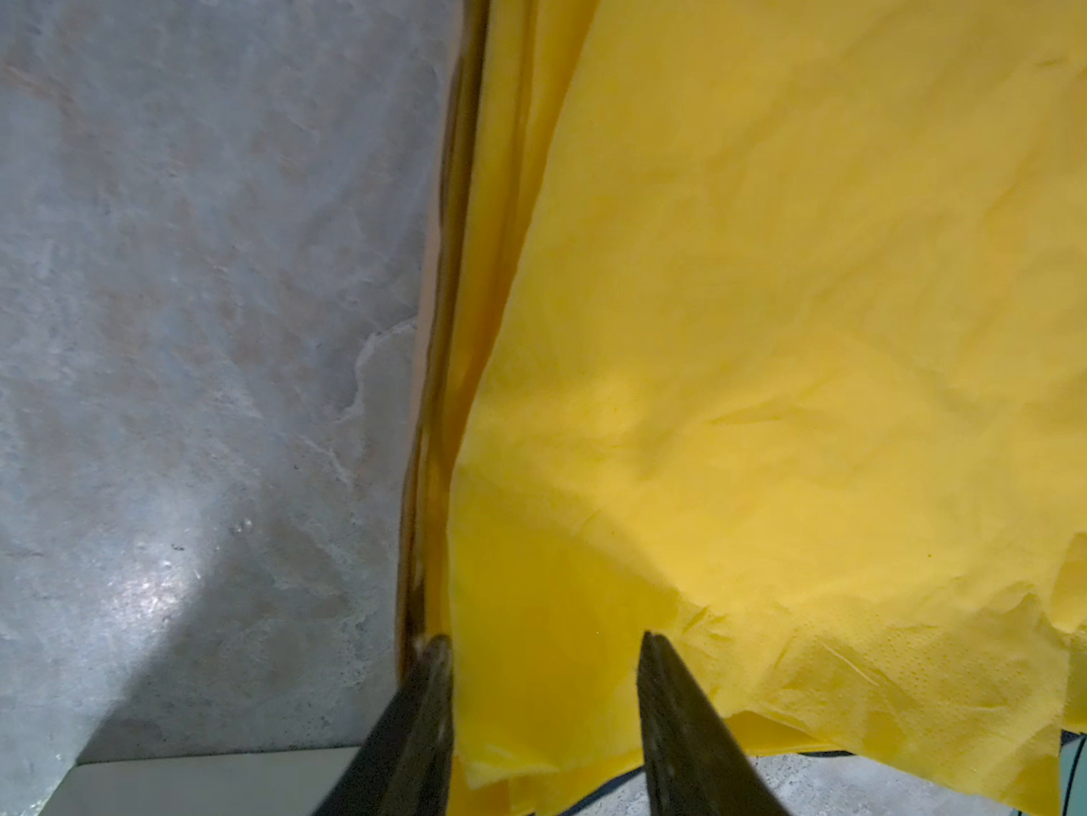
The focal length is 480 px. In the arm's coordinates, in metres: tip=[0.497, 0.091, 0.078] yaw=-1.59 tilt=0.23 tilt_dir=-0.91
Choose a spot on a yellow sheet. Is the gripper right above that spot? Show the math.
Yellow sheet: at (842, 393)
Where the gripper would land: (500, 482)
Error right in the picture ~ 0.081 m
Error up in the picture ~ 0.039 m
Picture right, in the arm's axes = (cos(yaw), sin(yaw)) = (cos(-1.59), sin(-1.59)) = (-0.019, -1.000)
Picture up, in the arm's axes = (-sin(yaw), cos(yaw)) = (1.000, -0.019)
Move = error right * picture right + error up * picture up = 0.081 * (-0.019, -1.000) + 0.039 * (1.000, -0.019) = (0.037, -0.082) m
Goal = tip + move = (0.497, 0.091) + (0.037, -0.082) = (0.534, 0.009) m
Distance to move = sqrt(0.037**2 + (-0.082)**2) = 0.090 m
Lined up (within 0.02 m)? 0.090 >= 0.02, so no
